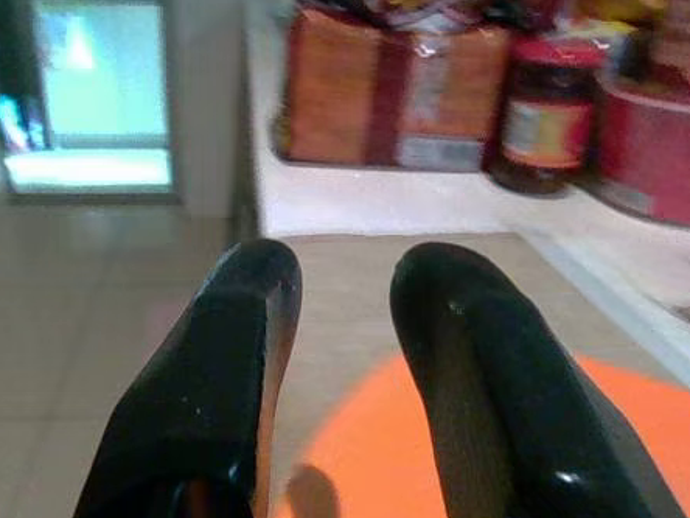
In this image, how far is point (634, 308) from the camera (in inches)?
13.74

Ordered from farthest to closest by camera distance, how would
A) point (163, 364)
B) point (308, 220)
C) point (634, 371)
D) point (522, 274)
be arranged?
point (308, 220), point (522, 274), point (634, 371), point (163, 364)

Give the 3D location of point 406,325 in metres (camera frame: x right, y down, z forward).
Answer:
(0.009, 0.010, 0.100)

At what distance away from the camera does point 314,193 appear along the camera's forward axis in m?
0.467

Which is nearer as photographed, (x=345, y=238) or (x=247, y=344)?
(x=247, y=344)

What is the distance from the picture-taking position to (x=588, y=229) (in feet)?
1.453

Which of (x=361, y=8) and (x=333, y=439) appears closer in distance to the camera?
(x=333, y=439)

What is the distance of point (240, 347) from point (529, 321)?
0.111 ft

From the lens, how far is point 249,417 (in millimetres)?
60

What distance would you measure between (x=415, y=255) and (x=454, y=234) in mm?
324

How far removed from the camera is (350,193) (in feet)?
1.546

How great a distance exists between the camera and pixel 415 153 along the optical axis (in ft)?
1.678

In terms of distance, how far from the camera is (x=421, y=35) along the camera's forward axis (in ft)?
1.536

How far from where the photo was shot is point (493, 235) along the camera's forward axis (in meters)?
0.416

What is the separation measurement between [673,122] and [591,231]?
87 millimetres

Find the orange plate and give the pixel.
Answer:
(665, 469)

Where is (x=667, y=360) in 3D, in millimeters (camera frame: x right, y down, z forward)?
(151, 47, 307)
